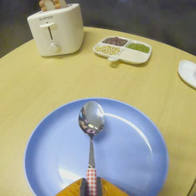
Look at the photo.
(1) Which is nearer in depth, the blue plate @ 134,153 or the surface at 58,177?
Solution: The surface at 58,177.
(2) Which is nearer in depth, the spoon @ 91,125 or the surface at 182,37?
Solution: The spoon @ 91,125.
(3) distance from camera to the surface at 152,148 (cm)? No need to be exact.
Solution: 19 centimetres.
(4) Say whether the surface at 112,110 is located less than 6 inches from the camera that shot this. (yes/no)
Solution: No.
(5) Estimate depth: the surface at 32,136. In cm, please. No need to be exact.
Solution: 19 centimetres.
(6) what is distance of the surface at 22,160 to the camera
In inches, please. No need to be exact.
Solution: 8 inches.
